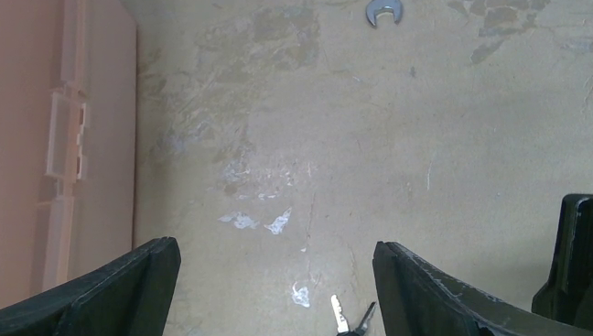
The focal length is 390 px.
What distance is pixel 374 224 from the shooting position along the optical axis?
0.348 metres

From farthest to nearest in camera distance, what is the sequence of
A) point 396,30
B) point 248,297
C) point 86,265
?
1. point 396,30
2. point 248,297
3. point 86,265

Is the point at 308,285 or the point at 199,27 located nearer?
the point at 308,285

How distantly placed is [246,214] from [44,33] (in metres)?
0.228

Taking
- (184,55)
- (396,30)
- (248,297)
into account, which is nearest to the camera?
(248,297)

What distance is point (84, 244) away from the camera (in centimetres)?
31.8

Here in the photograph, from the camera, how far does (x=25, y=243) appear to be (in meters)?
0.274

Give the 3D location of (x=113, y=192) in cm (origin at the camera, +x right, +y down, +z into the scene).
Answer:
(-17.3, 2.4, 37.1)

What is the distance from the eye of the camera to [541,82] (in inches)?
13.55

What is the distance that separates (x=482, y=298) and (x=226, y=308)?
310mm

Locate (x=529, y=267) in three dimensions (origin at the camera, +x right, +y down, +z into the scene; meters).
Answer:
(0.186, 0.080, 0.308)

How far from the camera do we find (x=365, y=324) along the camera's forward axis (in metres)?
0.323

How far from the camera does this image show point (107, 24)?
0.403m

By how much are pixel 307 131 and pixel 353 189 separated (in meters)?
0.075

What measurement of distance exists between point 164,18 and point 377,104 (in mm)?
282

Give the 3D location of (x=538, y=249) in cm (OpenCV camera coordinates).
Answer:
(19.4, 6.5, 31.0)

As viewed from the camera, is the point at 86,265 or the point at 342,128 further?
the point at 342,128

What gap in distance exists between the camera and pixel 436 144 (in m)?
0.353

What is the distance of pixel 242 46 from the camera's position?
0.436 metres

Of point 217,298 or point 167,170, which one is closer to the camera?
point 217,298

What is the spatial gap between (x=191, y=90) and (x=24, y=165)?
0.193 meters

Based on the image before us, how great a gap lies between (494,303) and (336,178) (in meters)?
0.282

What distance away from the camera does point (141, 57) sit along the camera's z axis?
469 mm
